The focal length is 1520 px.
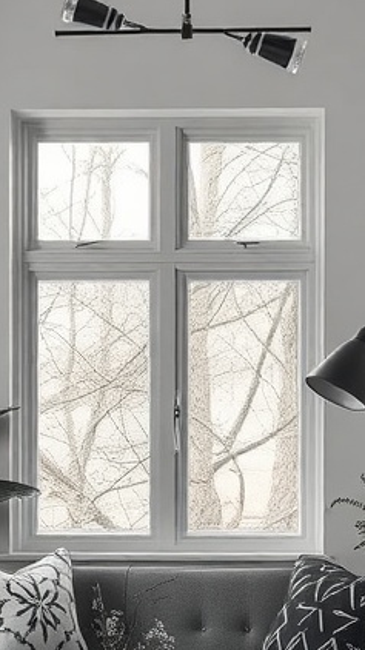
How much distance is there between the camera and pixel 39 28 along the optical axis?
5.48 meters

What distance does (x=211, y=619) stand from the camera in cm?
494

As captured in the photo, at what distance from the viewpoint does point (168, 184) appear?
18.2ft

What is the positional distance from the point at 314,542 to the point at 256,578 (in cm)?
47

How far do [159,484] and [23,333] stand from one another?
737 millimetres

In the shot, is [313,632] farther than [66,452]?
No

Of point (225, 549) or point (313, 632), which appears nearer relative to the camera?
point (313, 632)

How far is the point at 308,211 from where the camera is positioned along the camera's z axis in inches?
219

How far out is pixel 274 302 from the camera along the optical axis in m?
5.56

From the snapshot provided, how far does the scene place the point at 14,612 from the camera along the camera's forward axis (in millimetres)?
4628

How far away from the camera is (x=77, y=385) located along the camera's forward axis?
218 inches

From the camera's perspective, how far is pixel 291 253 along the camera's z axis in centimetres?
554

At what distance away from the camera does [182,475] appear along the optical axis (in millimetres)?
5474

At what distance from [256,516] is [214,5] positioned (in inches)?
71.6

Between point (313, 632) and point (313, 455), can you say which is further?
point (313, 455)

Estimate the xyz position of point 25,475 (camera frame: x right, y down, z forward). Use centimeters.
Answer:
(-57, 54, 547)

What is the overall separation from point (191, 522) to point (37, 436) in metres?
0.64

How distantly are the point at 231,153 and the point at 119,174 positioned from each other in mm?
417

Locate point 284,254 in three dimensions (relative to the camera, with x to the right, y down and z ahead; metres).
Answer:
(0.37, -0.25, 5.53)

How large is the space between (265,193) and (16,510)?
1461 mm

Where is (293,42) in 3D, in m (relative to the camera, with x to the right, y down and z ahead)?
(0.32, -0.81, 4.47)
